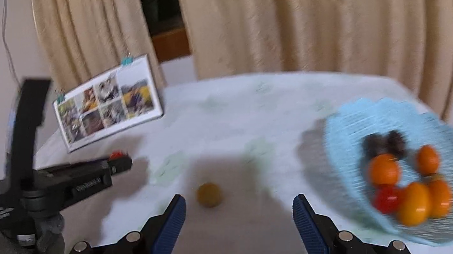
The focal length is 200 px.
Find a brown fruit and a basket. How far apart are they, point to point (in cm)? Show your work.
Brown fruit: at (209, 194), depth: about 19.3 cm
Basket: at (342, 124), depth: about 20.3 cm
Gap across the image: about 16.6 cm
Depth gap = 20.3 - 19.3 = 1.0 cm
Straight-line distance = sqrt(gap across the image^2 + depth gap^2) = sqrt(16.6^2 + 1.0^2) = 16.6 cm
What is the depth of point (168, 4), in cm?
66.7
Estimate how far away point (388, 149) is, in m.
0.179
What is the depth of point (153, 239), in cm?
7.3
